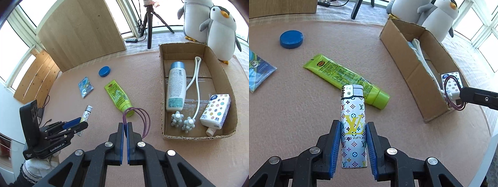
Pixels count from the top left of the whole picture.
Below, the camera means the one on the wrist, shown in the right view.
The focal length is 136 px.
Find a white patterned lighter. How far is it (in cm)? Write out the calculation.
Location: (353, 126)
Endpoints: (342, 127), (365, 125)
Size in pixels = √((365 - 342)² + (127 - 125)²) = 23 px
Physical size ≈ 2.1 cm
Depth = focal length × physical size / size in pixels = 136 × 2.1 / 23 = 12.4 cm
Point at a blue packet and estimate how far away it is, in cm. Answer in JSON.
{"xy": [250, 69], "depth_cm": 18.1}
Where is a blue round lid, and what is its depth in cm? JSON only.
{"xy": [291, 39], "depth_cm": 23.7}
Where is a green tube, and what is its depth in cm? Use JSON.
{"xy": [344, 79], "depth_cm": 22.0}
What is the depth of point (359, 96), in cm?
13.0
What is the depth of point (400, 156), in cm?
7.2
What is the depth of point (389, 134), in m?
0.201
